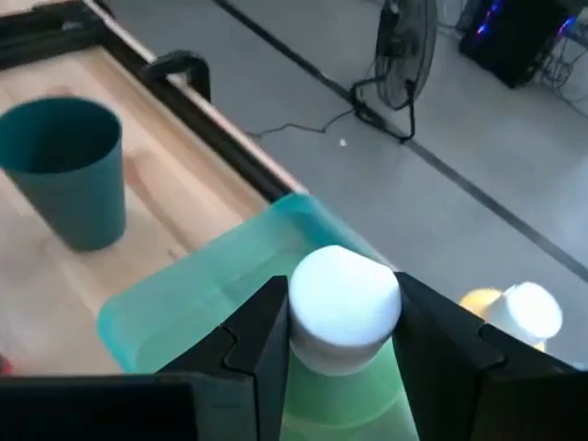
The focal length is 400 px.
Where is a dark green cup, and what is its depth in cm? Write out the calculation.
Location: (55, 136)
Edge pixels: (30, 202), (119, 124)
Apparent span = sqrt((119 - 30)**2 + (202 - 124)**2) = 118 px
Real span ~ 8.0 cm
Depth = focal length * real span / apparent span = 400 * 8.0 / 118 = 27.1 cm
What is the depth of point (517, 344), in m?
0.066
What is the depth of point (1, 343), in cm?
28.0
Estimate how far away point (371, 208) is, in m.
1.595
